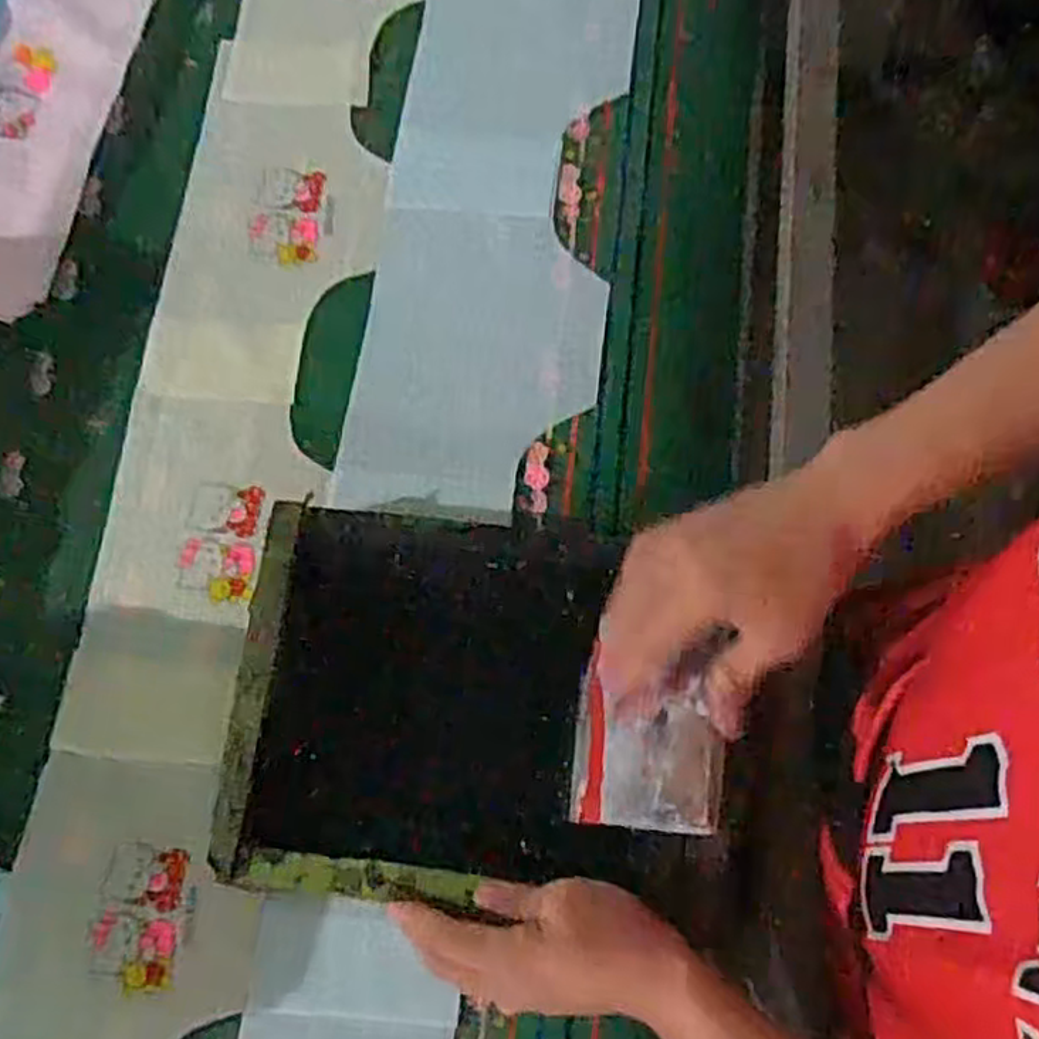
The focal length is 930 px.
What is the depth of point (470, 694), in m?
0.525
